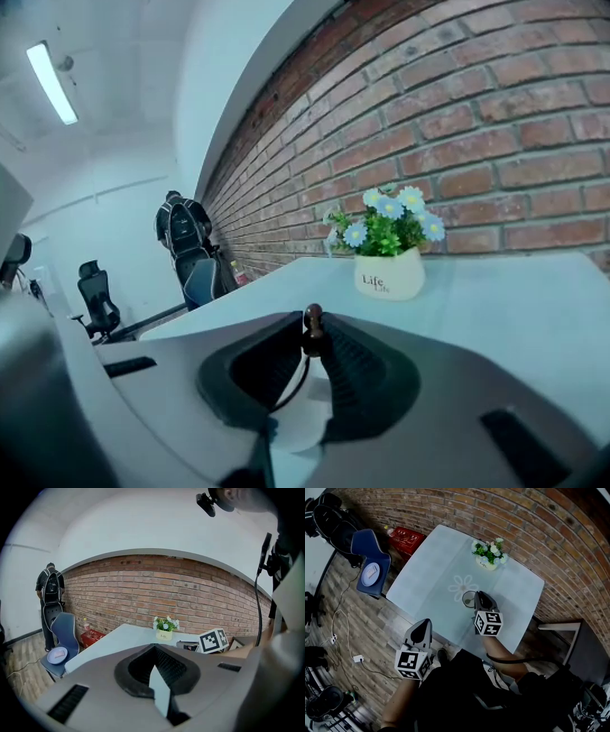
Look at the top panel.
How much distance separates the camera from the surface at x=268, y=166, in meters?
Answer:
0.666
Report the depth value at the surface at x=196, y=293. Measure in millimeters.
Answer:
1012
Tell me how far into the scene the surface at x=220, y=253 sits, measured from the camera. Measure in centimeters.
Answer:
194.2
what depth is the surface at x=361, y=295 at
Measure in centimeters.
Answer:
30.1
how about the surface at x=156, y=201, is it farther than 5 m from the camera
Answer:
No.
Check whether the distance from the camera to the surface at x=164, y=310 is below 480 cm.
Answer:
Yes.
